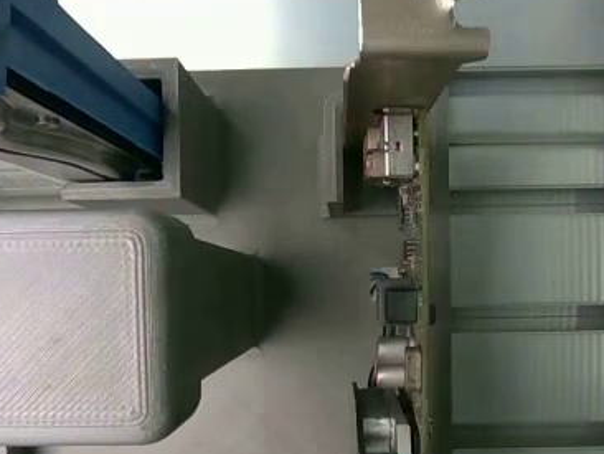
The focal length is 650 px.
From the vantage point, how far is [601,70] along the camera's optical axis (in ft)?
0.706

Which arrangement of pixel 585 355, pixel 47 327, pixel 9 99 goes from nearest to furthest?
pixel 47 327, pixel 9 99, pixel 585 355

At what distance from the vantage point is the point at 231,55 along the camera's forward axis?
0.228m

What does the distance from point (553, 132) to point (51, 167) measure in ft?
0.508

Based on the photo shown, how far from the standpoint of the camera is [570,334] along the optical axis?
0.210 m

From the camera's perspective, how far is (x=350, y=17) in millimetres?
225

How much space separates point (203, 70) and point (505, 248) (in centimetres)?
11.7

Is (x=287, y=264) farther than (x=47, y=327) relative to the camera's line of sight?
Yes

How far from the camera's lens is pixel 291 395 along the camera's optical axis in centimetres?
21.3

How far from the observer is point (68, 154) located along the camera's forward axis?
0.153 m

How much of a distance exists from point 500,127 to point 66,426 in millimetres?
180

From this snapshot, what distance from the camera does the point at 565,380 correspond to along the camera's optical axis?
20.9 centimetres

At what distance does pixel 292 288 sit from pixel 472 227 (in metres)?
0.064

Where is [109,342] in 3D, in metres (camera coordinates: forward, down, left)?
(0.076, 0.014, 0.022)

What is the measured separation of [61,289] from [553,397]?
18.1 centimetres

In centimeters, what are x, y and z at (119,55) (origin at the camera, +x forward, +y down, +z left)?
(23.2, -5.8, 6.1)

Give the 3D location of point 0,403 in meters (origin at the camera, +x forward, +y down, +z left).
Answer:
(0.077, 0.021, 0.036)

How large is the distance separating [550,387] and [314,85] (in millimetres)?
128

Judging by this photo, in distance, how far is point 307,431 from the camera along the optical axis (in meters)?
0.212

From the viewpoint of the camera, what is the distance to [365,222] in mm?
216

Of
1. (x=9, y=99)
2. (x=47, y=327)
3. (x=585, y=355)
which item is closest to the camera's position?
(x=47, y=327)

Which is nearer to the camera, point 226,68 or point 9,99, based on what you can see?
point 9,99

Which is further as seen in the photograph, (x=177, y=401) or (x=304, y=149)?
(x=304, y=149)
